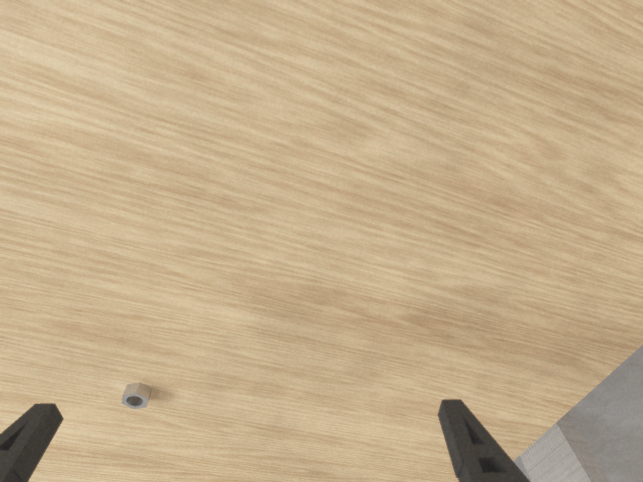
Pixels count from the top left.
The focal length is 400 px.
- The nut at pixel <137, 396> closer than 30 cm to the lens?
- yes
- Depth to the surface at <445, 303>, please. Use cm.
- 19.4 cm
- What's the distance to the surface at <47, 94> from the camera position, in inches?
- 5.2 in
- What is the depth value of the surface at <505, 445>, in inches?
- 10.5 in
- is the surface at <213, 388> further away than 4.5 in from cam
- yes
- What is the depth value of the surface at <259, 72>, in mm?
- 132 mm
